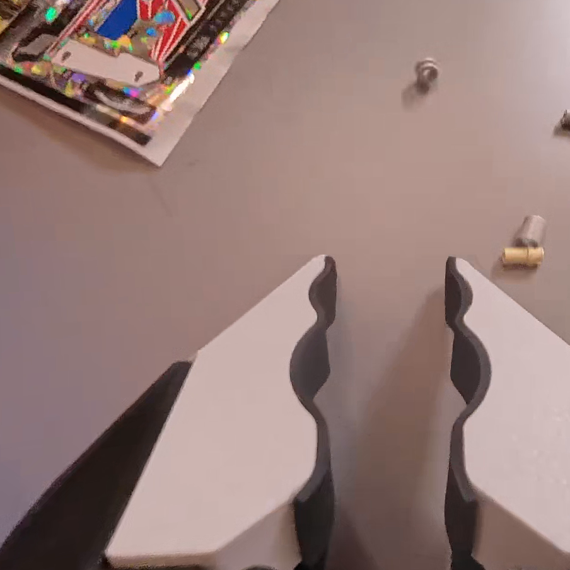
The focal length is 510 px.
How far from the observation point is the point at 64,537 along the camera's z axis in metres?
0.07

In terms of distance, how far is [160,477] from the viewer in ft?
0.25

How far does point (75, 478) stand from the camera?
0.258ft

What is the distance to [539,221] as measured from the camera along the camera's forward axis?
0.14 m

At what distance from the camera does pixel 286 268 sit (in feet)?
0.54

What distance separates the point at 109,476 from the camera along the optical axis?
78 mm

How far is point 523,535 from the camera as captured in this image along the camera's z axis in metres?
0.06

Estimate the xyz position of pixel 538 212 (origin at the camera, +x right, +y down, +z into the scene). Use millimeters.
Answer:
(83, -23, 151)

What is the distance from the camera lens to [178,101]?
0.18 metres

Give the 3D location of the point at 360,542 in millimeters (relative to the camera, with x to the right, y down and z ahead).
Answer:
(23, 72, 137)

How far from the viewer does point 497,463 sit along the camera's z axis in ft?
0.23
